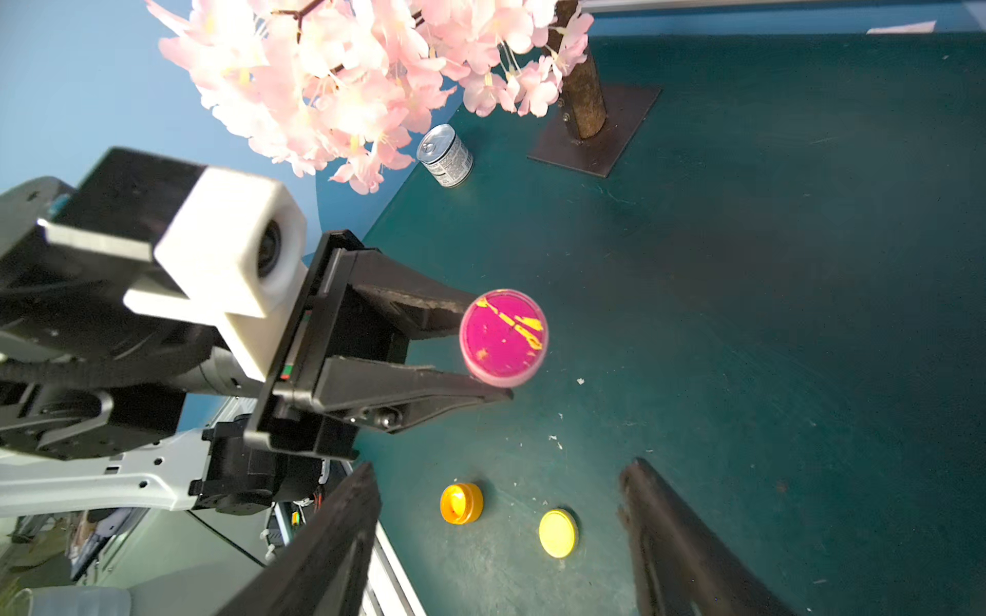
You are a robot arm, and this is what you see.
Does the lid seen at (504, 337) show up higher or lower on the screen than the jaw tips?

Higher

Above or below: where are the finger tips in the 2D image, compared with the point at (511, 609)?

Above

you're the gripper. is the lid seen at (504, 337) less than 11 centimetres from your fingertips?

Yes

